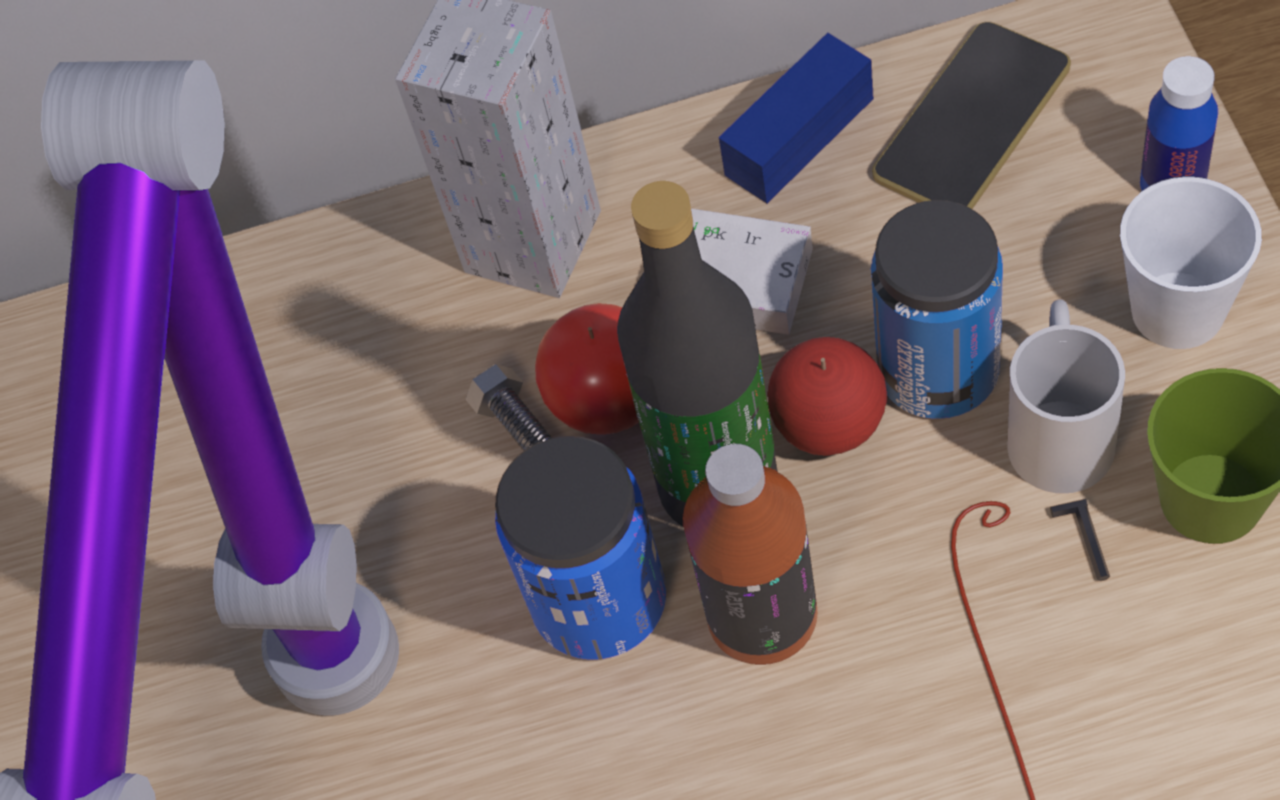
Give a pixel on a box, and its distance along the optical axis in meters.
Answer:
(501, 140), 1.284 meters

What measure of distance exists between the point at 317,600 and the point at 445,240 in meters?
0.356

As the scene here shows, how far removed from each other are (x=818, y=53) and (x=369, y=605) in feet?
1.573

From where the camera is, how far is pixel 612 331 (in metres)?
1.324

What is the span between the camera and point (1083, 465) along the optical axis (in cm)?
128.4

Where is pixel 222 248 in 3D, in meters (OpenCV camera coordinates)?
(-0.202, -0.073, 1.044)

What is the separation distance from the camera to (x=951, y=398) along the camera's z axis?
4.337 feet

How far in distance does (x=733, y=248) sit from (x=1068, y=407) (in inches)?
9.34

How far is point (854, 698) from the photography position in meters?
1.265

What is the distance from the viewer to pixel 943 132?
1.448 meters

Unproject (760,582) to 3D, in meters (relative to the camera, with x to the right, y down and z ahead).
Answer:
(0.066, 0.100, 1.185)

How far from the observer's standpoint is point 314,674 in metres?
1.279

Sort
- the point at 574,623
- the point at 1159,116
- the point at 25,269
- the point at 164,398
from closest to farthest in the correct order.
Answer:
the point at 574,623
the point at 1159,116
the point at 164,398
the point at 25,269

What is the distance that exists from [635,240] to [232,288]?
43.7cm

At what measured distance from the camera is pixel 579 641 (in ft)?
4.166

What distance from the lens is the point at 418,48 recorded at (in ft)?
4.195

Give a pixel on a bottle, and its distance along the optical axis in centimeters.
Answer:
[688, 352], 115.7 centimeters

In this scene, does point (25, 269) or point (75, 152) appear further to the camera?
point (25, 269)

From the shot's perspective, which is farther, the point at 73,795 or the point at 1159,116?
the point at 1159,116
